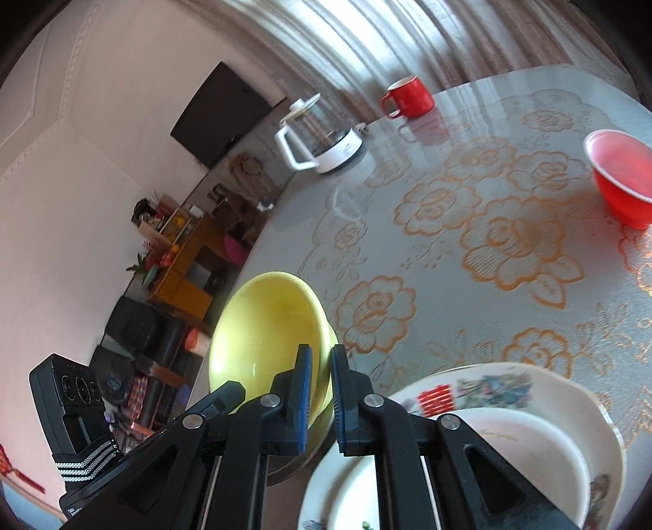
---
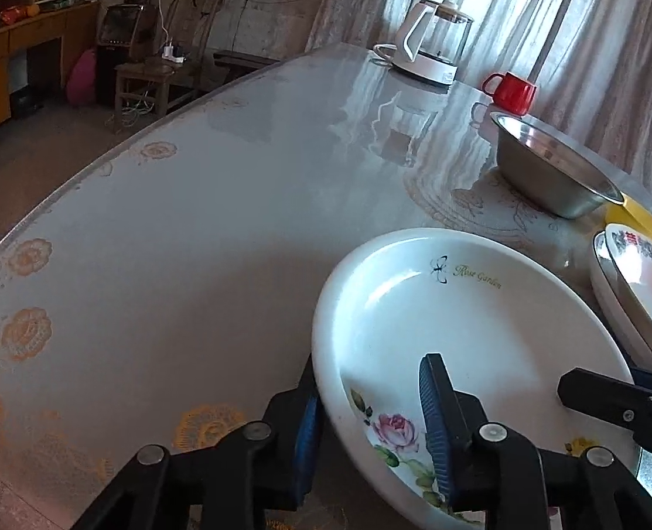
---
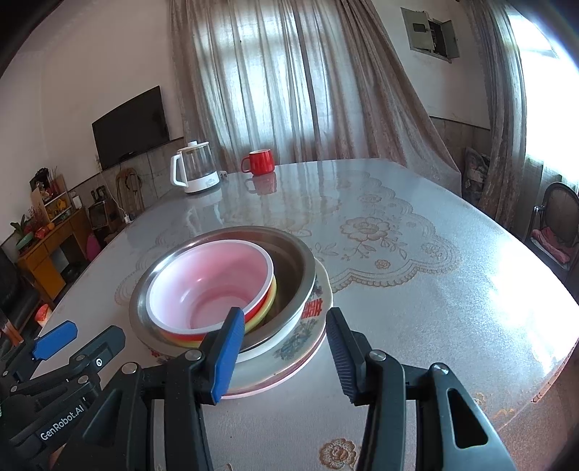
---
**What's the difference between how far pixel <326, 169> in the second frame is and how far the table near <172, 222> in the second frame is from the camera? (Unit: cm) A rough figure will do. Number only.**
7

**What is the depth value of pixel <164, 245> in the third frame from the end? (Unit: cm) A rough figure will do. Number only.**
254

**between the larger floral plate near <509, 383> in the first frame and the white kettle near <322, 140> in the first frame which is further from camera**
white kettle

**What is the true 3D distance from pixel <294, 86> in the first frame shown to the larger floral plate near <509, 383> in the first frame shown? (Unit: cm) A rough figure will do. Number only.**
189

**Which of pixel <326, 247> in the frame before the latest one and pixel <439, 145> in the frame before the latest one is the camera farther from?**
pixel <439, 145> in the frame before the latest one

